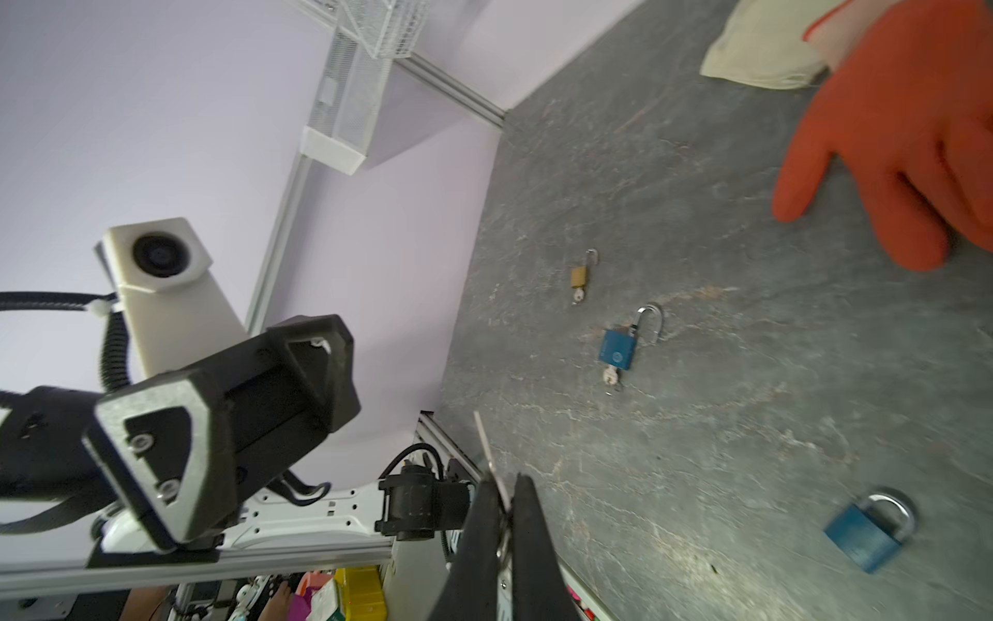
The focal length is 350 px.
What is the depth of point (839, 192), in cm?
26.0
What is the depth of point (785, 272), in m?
0.277
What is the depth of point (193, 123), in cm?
63.0
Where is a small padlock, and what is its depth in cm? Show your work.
Pixel: (581, 272)
Edge pixels: (573, 294), (591, 248)
Span in the image = sqrt((591 - 573)^2 + (294 - 248)^2) = 49 px
Actual span: about 6.4 cm
Distance from the camera = focal length * actual span / span in the image = 350 * 6.4 / 49 = 45.7 cm
